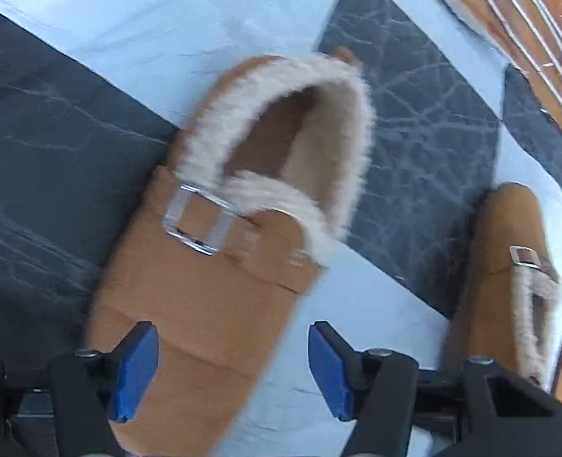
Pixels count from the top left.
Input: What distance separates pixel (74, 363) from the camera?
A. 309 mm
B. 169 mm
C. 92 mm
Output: C. 92 mm
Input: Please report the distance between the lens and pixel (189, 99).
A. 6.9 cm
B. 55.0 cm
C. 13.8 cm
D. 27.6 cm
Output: D. 27.6 cm
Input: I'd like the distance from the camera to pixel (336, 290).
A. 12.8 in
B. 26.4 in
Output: A. 12.8 in
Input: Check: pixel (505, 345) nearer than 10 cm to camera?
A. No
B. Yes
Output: A. No
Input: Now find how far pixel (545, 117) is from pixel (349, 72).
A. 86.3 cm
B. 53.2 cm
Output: B. 53.2 cm
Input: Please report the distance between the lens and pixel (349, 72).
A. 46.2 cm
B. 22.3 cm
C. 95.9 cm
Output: B. 22.3 cm
